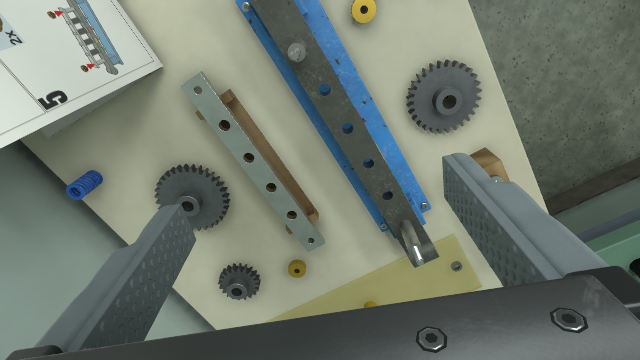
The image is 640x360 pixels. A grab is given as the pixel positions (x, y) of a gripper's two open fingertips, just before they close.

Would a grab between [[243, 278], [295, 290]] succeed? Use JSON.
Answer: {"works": false, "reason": "finger_hits_object"}

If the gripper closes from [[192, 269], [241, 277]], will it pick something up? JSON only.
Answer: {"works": false, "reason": "finger_hits_object"}

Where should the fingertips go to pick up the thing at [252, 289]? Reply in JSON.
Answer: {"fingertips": [[213, 273], [266, 285]]}

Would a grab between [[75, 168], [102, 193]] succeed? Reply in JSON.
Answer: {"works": true}

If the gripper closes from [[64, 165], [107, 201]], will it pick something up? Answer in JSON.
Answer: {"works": true}

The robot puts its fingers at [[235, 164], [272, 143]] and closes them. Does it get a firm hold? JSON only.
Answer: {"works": true}

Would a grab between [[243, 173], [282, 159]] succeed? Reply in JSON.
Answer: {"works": true}

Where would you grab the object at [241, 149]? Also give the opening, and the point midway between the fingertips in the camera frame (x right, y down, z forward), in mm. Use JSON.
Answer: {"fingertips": [[234, 162], [293, 173]], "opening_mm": 80, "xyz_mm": [-76, -16, 480]}

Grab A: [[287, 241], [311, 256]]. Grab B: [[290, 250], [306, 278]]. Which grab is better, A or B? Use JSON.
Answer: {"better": "B", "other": "misses"}

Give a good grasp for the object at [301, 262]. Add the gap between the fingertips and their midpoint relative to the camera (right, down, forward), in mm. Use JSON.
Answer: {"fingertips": [[281, 264], [312, 266]], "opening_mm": 49, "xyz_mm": [-36, 134, 556]}

